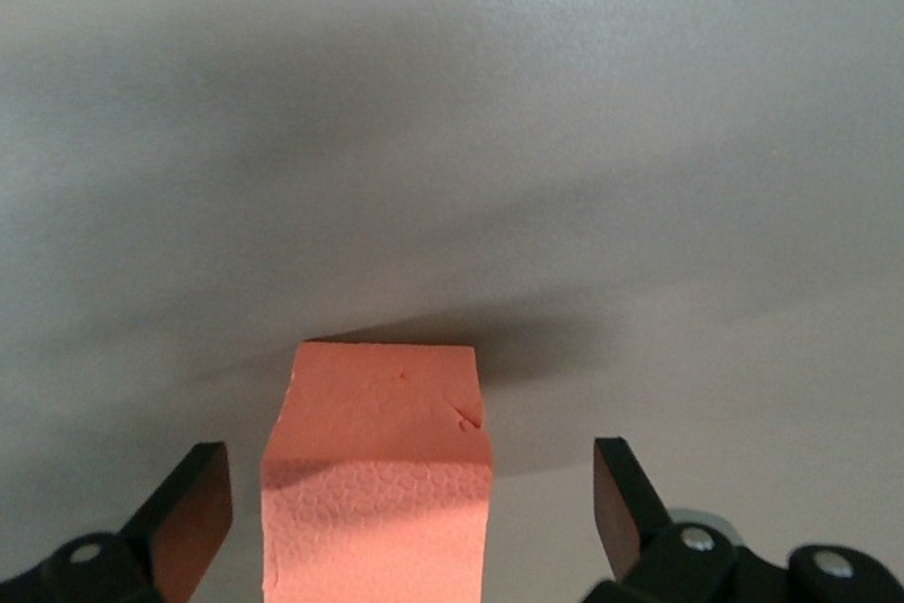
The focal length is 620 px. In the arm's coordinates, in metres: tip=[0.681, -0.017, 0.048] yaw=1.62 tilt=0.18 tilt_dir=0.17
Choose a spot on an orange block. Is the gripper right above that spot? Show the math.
Orange block: pixel (378, 477)
Where the gripper would land: (412, 448)
Error right in the picture ≈ -0.009 m
Error up in the picture ≈ -0.004 m
Picture right, in the arm's axes = (cos(yaw), sin(yaw)) = (cos(1.62), sin(1.62)) = (-0.049, 0.999)
Picture up, in the arm's axes = (-sin(yaw), cos(yaw)) = (-0.999, -0.049)
Move = error right × picture right + error up × picture up = -0.009 × (-0.049, 0.999) + (-0.004) × (-0.999, -0.049) = (0.004, -0.009) m
New position = tip + move = (0.681, -0.017) + (0.004, -0.009) = (0.685, -0.026) m
Length of the move = √(0.004² + (-0.009)²) = 0.010 m
Lined up (within 0.02 m)? 0.010 < 0.02, so yes
